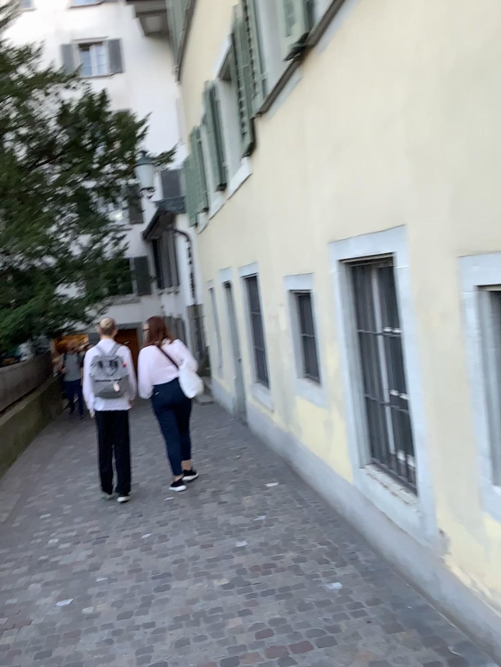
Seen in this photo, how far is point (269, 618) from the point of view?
344cm

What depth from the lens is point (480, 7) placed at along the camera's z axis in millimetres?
2346

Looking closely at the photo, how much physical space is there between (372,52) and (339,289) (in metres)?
1.56

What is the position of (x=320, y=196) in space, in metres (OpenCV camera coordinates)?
(0.46, -0.90, 4.51)

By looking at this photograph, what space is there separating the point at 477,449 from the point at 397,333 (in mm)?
1096

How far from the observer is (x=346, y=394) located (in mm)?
4525

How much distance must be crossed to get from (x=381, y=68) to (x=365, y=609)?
104 inches

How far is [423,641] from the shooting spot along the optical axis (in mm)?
2987

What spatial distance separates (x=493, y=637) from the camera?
9.04ft

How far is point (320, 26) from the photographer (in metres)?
4.24

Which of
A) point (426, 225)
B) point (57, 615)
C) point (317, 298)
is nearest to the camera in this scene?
point (426, 225)

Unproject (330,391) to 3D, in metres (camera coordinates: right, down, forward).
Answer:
(0.57, 0.42, 4.90)

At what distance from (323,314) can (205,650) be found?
2447 mm

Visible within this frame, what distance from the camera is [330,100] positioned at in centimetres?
414

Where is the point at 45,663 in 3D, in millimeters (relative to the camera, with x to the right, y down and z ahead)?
(-997, 1605, 3288)

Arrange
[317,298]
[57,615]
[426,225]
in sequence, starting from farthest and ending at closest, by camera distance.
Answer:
[317,298] → [57,615] → [426,225]

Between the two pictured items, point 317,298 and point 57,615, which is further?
point 317,298

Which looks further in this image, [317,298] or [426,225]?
[317,298]

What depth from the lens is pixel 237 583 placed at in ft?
13.0

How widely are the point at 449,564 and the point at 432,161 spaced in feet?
5.92

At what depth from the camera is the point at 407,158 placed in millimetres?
3083

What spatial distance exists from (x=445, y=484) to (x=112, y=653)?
1.79 metres
